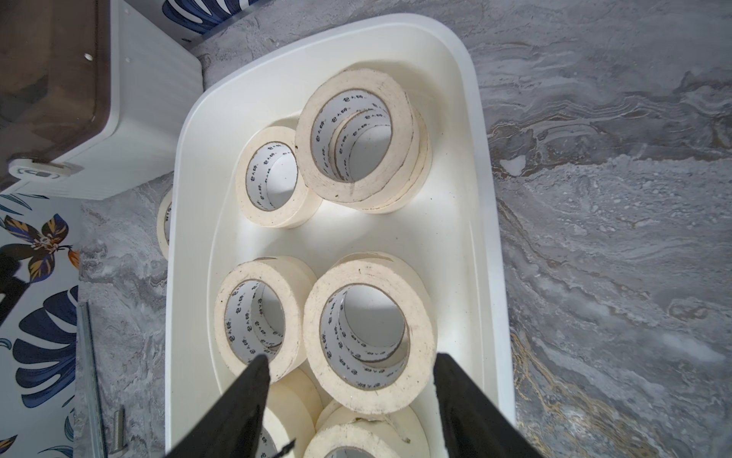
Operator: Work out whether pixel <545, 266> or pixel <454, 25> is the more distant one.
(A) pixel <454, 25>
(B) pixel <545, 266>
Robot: A
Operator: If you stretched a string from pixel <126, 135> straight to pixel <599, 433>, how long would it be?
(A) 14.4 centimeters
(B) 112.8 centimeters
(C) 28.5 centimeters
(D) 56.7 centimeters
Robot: D
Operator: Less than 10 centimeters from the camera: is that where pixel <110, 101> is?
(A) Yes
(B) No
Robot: B
